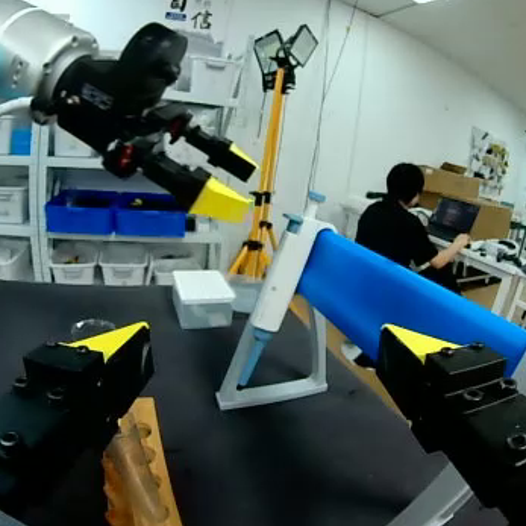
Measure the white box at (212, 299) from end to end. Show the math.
Actual span ≈ 11.3 cm
Endpoints: (173, 299), (234, 299)
Apparent span = 234 - 173 = 61 px
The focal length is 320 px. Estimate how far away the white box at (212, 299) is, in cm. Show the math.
Depth = focal length · actual span / apparent span = 320 · 11.3 / 61 = 59.3 cm
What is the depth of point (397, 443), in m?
0.317
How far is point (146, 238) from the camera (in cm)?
174.8
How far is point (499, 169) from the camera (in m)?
3.841
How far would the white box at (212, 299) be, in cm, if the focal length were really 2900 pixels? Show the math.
Depth = focal length · actual span / apparent span = 2900 · 11.3 / 61 = 537.2 cm
